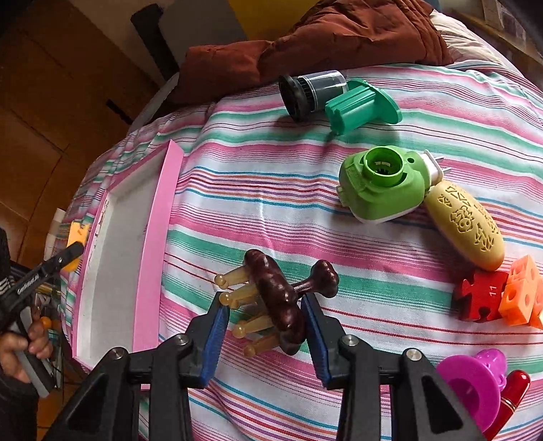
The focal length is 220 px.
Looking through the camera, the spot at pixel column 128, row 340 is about 17.5 centimeters away.
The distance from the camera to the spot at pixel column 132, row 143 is 47.0 centimeters.
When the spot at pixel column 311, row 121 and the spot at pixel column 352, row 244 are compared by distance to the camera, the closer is the spot at pixel column 352, row 244.
